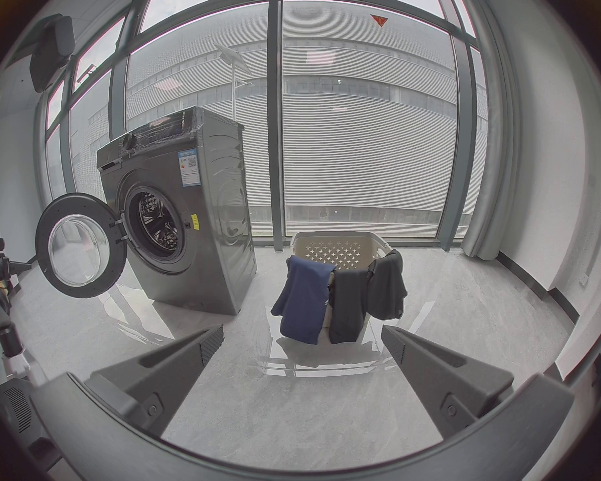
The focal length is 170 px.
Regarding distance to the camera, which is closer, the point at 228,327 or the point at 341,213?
the point at 228,327

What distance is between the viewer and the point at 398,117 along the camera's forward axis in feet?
3.17

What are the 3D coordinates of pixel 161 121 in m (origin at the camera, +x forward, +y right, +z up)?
(0.360, -0.421, 0.364)

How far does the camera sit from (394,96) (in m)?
0.90

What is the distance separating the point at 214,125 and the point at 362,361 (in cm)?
99.2

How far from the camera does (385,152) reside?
109.1cm

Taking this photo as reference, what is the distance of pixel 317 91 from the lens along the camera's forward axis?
0.92 meters

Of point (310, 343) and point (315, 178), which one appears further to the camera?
point (315, 178)

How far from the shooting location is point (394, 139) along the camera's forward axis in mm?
1044

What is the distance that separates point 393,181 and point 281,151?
868mm

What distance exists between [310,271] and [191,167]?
47.8 centimetres

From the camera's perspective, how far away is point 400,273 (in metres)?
0.52

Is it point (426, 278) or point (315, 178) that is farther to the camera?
point (315, 178)

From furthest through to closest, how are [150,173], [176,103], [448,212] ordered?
1. [448,212]
2. [176,103]
3. [150,173]

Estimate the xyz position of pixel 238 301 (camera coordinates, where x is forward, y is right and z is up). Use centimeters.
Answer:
(74.8, -28.8, -28.6)

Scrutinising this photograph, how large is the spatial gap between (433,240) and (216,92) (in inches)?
84.34

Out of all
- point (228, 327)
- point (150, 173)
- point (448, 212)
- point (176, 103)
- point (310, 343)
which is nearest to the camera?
point (150, 173)

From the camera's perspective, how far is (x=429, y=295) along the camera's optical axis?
820 mm

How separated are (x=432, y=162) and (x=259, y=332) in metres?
1.67

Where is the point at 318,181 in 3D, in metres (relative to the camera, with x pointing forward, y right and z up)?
(1.209, 0.134, 0.434)

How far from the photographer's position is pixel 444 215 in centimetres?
125.9

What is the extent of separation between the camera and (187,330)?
0.64m

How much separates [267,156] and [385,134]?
2.836ft
